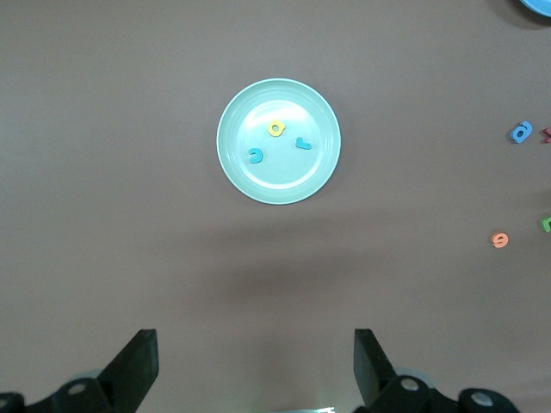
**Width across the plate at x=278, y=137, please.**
approx. 19.6 centimetres

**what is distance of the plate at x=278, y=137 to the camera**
approx. 54.8 centimetres

